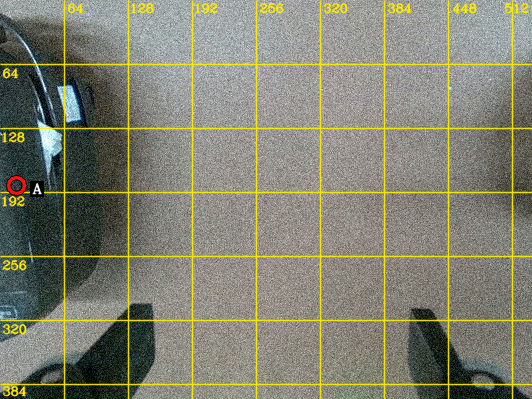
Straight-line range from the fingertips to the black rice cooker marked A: 15.9 inches.
